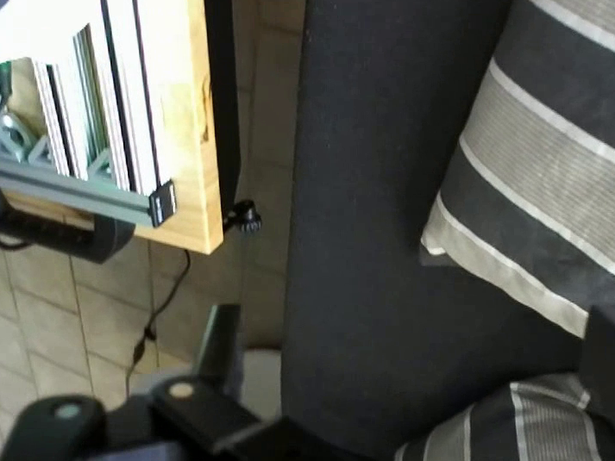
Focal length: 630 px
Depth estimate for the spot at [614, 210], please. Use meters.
approximately 0.567 meters

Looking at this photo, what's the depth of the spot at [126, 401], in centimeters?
approximately 11.6 centimeters

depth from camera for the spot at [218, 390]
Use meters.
approximately 0.114 meters

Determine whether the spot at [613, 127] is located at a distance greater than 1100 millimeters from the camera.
no

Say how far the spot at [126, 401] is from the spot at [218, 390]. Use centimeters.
approximately 1.8 centimeters

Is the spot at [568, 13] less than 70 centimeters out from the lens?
yes

